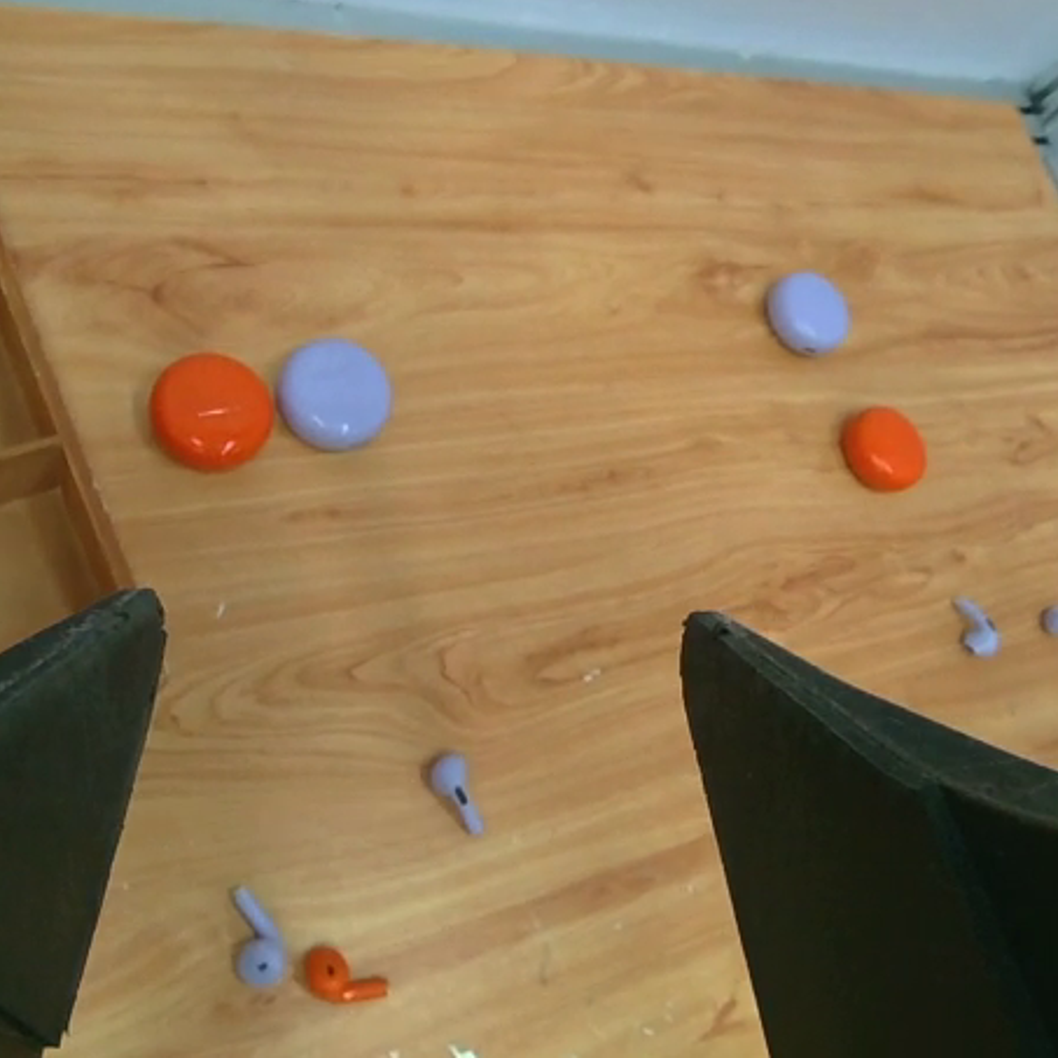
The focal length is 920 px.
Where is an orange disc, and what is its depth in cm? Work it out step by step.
Location: (209, 402)
Edge pixels: (168, 369), (254, 454)
Size in the image = sqrt((254 - 168)**2 + (454 - 369)**2) = 121 px
Physical size ~ 4.8 cm
Distance from the camera = focal length * physical size / size in the image = 920 * 4.8 / 121 = 36.5 cm
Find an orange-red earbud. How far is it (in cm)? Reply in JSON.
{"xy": [328, 977], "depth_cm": 31.8}
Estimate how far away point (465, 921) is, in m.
0.35
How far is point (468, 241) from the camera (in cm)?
46.4
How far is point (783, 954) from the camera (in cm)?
10.4
